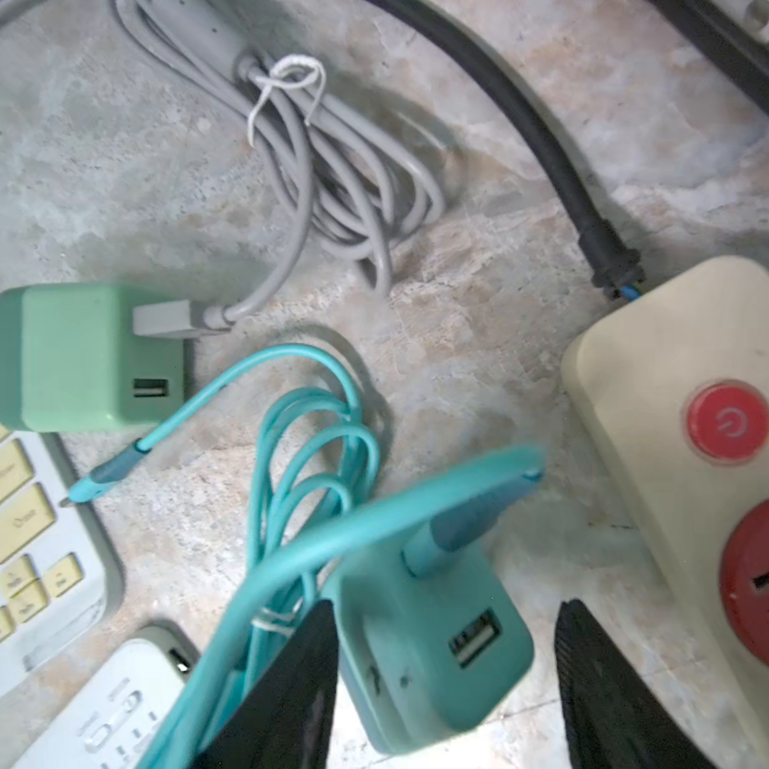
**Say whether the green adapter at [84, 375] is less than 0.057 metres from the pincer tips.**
no

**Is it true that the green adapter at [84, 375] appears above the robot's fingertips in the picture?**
yes

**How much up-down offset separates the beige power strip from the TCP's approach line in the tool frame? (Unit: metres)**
0.055 metres up

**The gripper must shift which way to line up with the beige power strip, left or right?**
right

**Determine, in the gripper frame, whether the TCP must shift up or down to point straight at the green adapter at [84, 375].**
up

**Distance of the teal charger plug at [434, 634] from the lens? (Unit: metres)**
about 0.083 metres

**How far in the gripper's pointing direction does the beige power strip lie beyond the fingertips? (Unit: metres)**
about 0.027 metres

